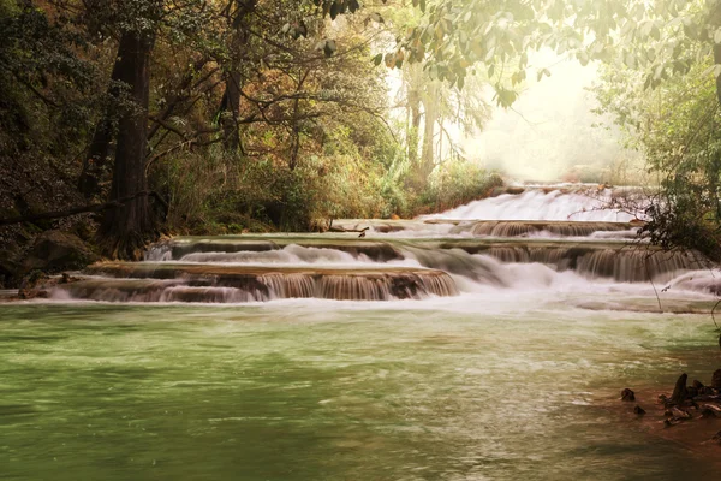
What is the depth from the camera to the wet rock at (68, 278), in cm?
1346.9
